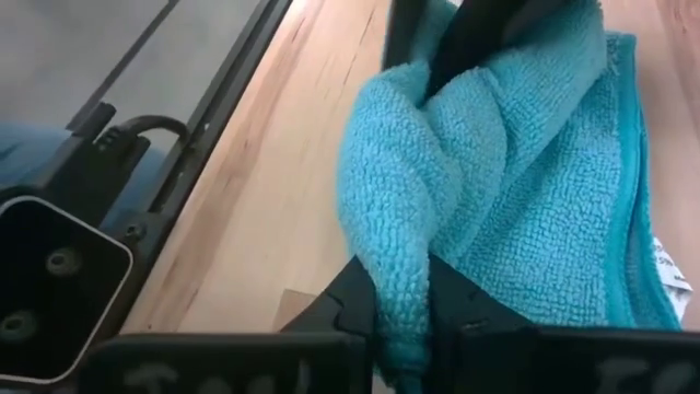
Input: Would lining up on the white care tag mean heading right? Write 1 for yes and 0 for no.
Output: 1
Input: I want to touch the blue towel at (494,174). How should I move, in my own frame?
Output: right by 1.4 inches / up by 0.9 inches / forward by 0.6 inches
